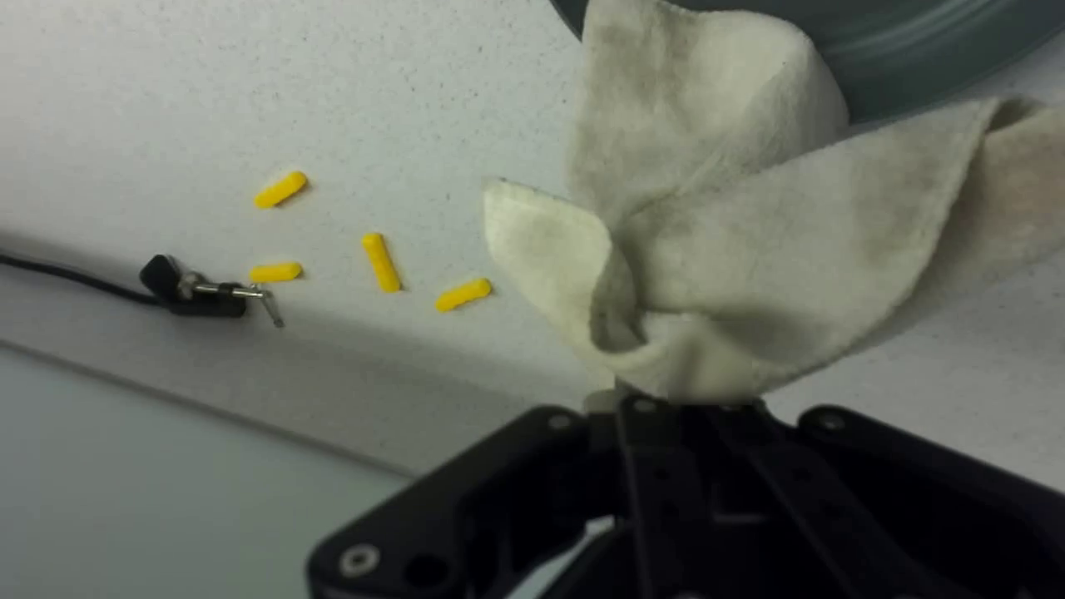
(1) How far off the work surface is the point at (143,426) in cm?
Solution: 14.2 cm
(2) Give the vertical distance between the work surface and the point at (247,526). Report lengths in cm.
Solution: 18.3 cm
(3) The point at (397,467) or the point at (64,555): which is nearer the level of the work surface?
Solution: The point at (397,467)
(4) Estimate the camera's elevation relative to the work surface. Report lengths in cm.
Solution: 33.8 cm
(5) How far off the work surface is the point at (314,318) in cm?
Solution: 0.0 cm
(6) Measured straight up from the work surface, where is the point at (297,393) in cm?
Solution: 6.0 cm
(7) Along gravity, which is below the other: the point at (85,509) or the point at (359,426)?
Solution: The point at (359,426)
